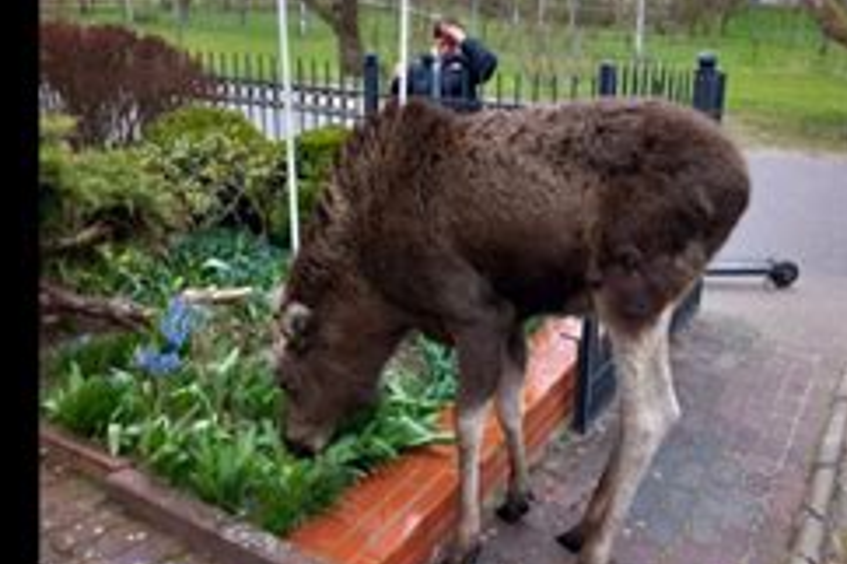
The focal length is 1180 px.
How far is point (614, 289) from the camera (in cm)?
321.1
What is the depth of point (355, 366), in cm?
364.0
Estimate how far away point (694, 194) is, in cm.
319.0
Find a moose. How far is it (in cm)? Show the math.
Position in the image: (502, 271)
Edges: (285, 418), (729, 141)
Size in the image = √((729 − 285)² + (418 − 141)²) = 523 px
Real size ≈ 148.2 cm
Depth = focal length × real size ÷ size in the image = 1180 × 148.2 ÷ 523 = 334.4 cm
